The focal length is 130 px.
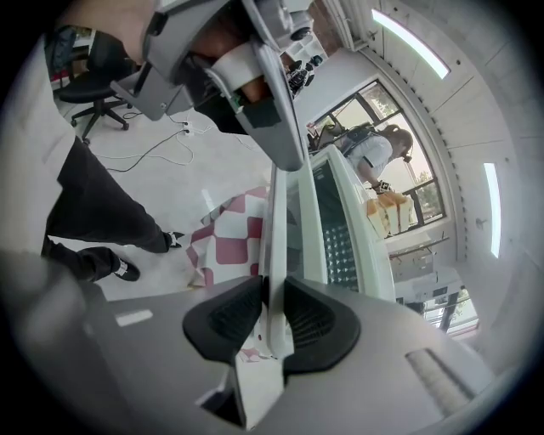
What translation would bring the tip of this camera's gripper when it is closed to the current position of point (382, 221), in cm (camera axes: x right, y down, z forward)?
(17.4, -3.9, 6.0)

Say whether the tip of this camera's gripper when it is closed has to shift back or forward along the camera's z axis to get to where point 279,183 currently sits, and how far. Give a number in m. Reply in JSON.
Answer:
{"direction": "forward", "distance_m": 0.027}

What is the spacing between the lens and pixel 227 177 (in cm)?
121.2

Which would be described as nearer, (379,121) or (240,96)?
(240,96)

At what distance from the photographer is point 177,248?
0.717m

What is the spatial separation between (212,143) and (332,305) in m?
1.555

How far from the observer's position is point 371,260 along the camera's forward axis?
130 mm

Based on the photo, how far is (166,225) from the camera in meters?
0.718

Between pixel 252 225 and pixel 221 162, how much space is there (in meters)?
1.122

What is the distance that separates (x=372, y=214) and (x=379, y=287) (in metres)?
0.100

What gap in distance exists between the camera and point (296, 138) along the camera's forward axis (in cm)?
8.4

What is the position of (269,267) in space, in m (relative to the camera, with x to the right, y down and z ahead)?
(-0.005, 0.049, 0.110)

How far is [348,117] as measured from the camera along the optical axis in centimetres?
227.4

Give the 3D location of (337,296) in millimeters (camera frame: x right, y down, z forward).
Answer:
(36, 49, 63)

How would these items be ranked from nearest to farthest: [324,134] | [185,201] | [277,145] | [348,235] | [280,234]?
[277,145]
[280,234]
[348,235]
[185,201]
[324,134]

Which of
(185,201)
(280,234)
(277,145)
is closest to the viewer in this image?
(277,145)

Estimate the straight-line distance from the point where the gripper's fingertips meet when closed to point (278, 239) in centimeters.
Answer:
3.2

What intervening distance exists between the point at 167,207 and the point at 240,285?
1001 millimetres

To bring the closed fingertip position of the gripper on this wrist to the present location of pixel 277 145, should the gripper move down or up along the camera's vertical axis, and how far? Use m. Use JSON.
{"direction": "up", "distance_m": 0.103}

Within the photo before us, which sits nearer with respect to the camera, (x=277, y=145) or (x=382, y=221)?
(x=277, y=145)

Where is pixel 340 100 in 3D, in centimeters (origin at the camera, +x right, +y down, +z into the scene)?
(148.2, -254.0, 216.6)

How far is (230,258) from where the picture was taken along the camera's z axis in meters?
0.285

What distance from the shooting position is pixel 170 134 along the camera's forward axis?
0.874 metres

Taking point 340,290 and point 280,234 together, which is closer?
point 340,290

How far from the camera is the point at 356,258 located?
0.146 m

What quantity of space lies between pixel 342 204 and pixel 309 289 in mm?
156

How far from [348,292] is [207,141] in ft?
5.069
